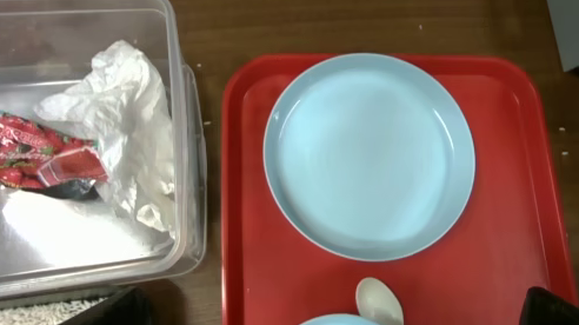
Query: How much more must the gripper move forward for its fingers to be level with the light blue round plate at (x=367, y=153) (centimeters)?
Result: Along where the gripper points, the separation between its tips and the light blue round plate at (x=367, y=153) is 24.8 centimeters.
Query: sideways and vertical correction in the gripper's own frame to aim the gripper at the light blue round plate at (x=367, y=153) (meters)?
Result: The in-plane displacement from the gripper axis to the light blue round plate at (x=367, y=153) amounts to 0.027 meters to the right and 0.065 meters down.
